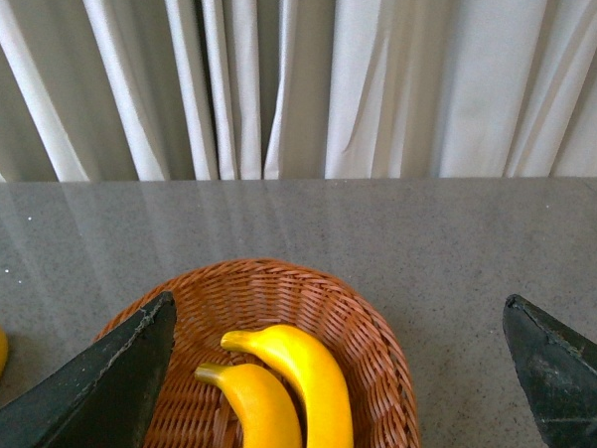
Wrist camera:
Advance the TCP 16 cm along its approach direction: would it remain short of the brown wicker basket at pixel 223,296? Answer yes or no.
yes
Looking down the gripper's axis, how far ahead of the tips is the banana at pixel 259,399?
Something like 9.8 cm.
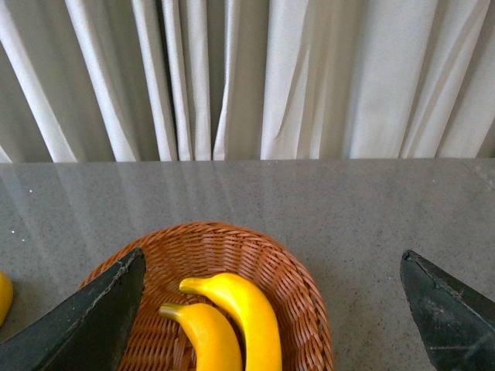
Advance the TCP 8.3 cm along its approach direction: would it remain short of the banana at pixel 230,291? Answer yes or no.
yes
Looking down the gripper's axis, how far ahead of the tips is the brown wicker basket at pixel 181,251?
Something like 20.6 cm.
